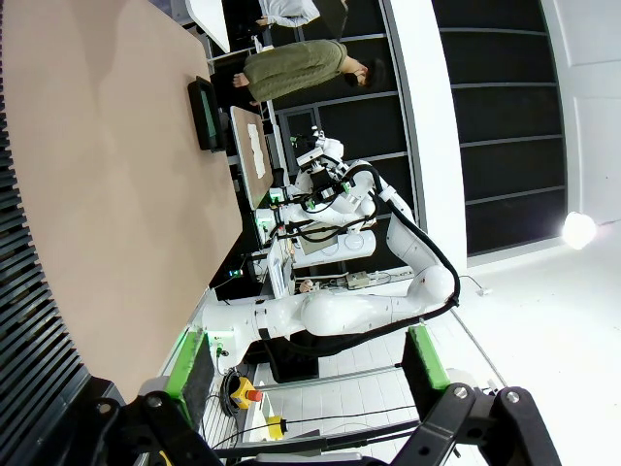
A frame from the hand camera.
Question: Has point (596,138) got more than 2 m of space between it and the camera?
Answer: yes

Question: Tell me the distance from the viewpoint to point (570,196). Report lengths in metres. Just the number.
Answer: 4.73

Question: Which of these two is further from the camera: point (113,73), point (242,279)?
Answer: point (242,279)

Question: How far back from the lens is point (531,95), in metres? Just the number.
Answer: 4.31

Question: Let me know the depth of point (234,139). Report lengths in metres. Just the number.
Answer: 1.91

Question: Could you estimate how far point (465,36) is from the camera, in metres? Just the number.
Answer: 4.03

